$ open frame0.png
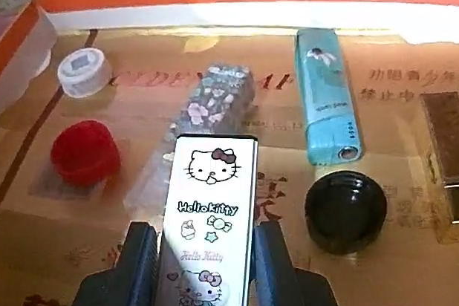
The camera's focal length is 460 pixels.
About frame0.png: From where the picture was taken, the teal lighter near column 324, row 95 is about 7.7 in away.
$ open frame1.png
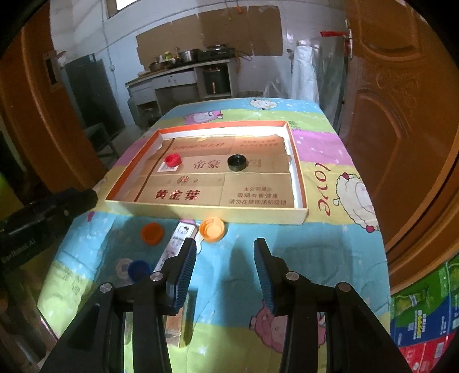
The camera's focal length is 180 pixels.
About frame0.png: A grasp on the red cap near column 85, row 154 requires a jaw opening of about 1.2 in.
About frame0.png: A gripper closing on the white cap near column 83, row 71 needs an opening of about 1.1 in.
